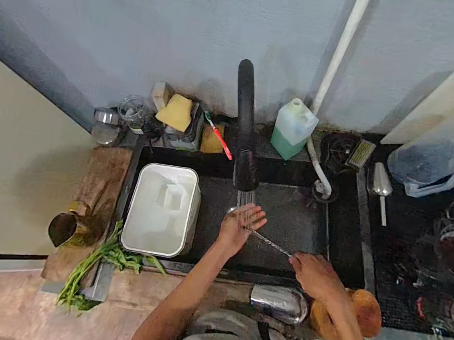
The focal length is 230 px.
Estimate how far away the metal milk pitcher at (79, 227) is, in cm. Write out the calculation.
Edges: (48, 227), (104, 227)
Physical size parallel to the image plane ≈ 15.1 cm
Apparent size = 104 - 48 = 56 px
Depth = focal length × physical size / apparent size = 230 × 15.1 / 56 = 62.0 cm
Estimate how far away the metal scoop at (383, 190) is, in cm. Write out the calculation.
Edges: (376, 162), (385, 226)
Physical size parallel to the image plane ≈ 18.8 cm
Apparent size = √((385 - 376)² + (226 - 162)²) = 65 px
Depth = focal length × physical size / apparent size = 230 × 18.8 / 65 = 66.5 cm
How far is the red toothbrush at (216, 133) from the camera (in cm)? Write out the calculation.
Edges: (205, 111), (232, 160)
Physical size parallel to the image plane ≈ 18.0 cm
Apparent size = √((232 - 205)² + (160 - 111)²) = 56 px
Depth = focal length × physical size / apparent size = 230 × 18.0 / 56 = 73.9 cm
